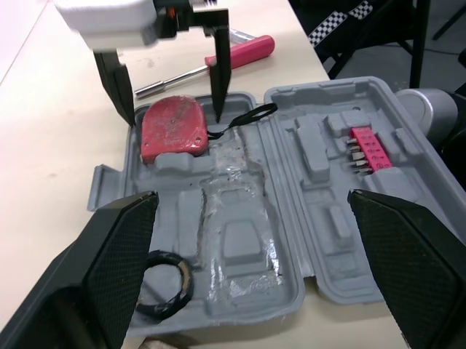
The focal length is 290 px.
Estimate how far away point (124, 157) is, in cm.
25.1
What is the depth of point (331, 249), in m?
0.19
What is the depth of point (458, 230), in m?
0.19
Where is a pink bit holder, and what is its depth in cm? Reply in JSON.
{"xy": [370, 149], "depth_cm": 23.2}
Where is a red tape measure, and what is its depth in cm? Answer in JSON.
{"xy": [173, 130], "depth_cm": 26.0}
